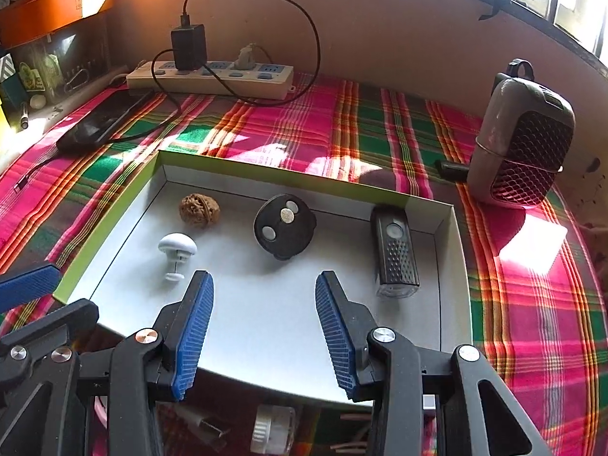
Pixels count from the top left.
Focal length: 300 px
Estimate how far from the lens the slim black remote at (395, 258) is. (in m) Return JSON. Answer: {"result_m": 0.174}
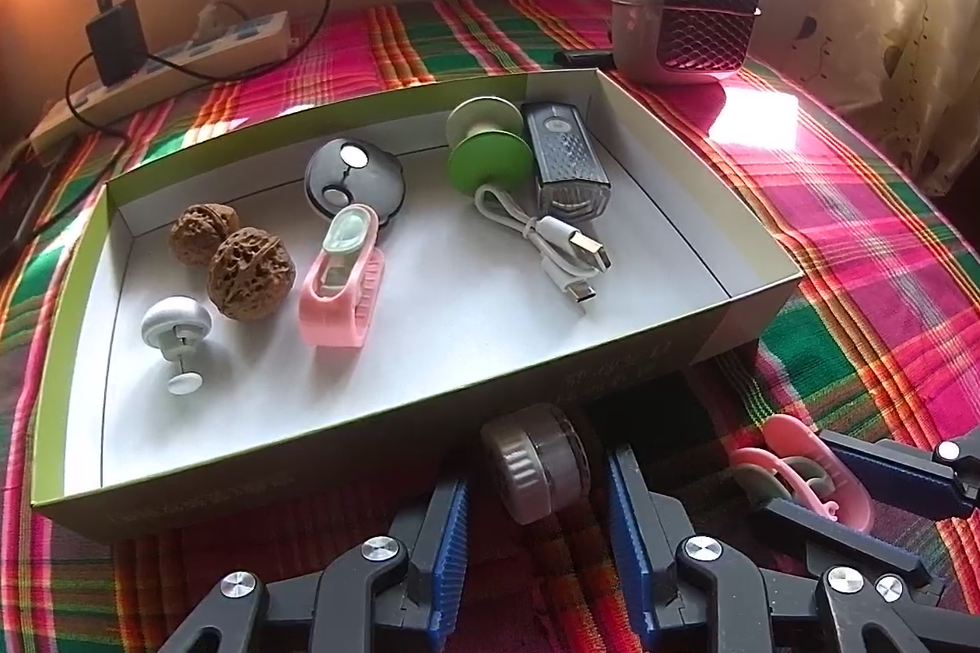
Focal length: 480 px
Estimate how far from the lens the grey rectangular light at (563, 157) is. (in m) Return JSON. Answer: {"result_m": 0.177}
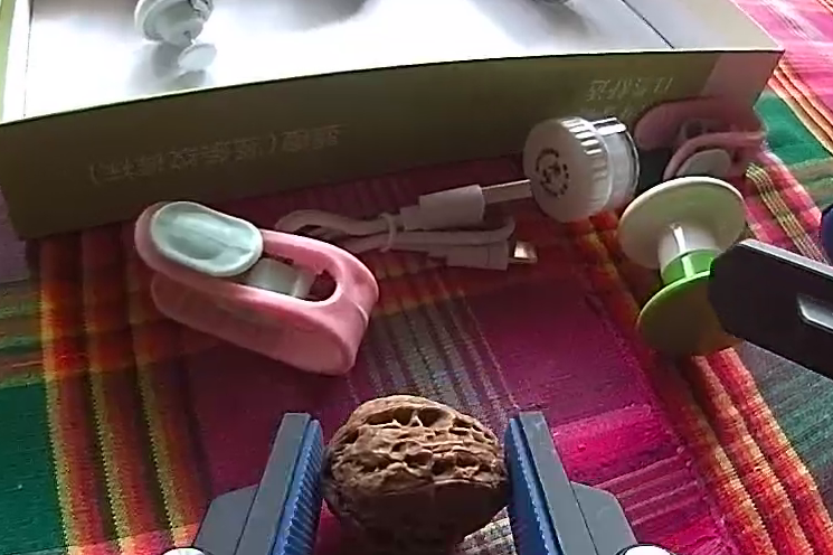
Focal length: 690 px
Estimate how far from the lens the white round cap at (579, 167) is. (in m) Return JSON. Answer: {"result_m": 0.163}
